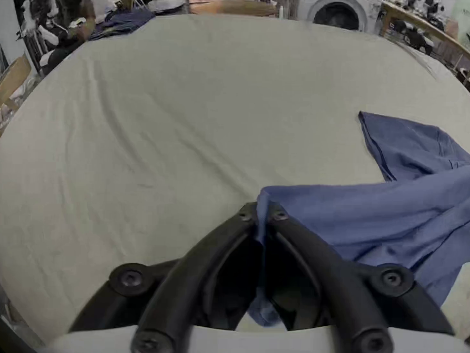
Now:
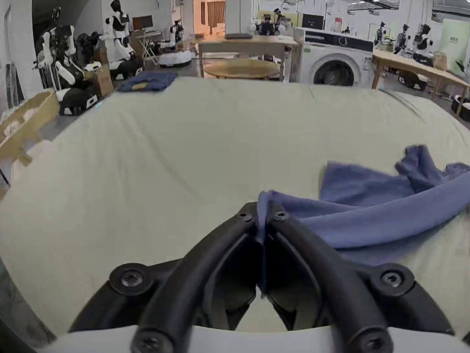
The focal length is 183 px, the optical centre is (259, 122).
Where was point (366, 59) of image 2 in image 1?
[374, 6]
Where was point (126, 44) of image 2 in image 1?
out of view
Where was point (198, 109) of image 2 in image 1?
[167, 45]
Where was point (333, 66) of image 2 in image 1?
[336, 10]
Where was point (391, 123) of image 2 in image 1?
[403, 76]
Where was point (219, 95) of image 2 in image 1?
[197, 30]
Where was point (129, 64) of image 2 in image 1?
[116, 15]
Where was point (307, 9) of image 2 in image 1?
out of view
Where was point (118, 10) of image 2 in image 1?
out of view
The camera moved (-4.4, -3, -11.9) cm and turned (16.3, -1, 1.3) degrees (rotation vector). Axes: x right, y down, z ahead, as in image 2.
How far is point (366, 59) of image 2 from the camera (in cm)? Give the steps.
Same point in image 1: (374, 6)
Lens distortion: too large to triangulate
Depth: about 125.0 cm
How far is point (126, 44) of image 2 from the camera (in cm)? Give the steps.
Same point in image 1: out of view, so can't triangulate
Depth: about 267.4 cm
